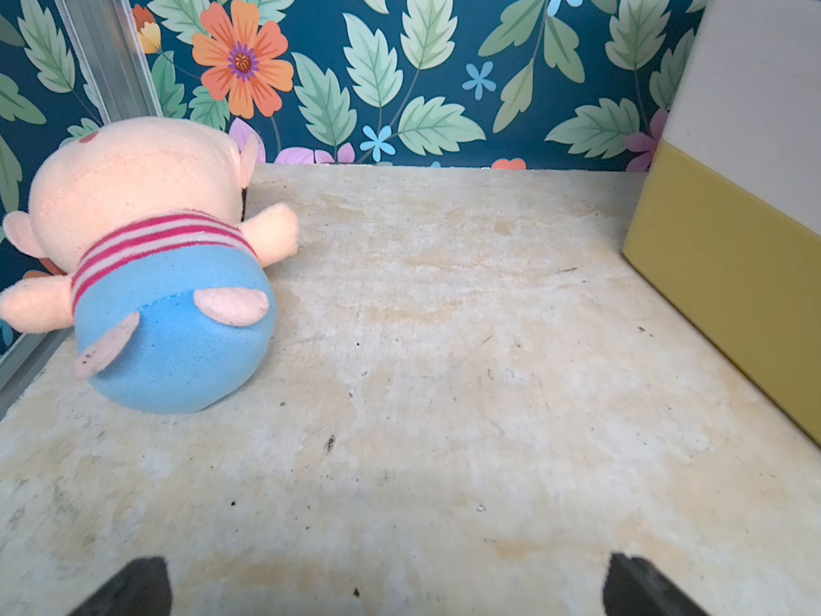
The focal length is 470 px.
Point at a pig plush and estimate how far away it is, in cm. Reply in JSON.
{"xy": [163, 293], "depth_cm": 19.4}
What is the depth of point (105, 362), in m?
0.178
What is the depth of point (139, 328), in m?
0.188
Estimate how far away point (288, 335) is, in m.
0.269
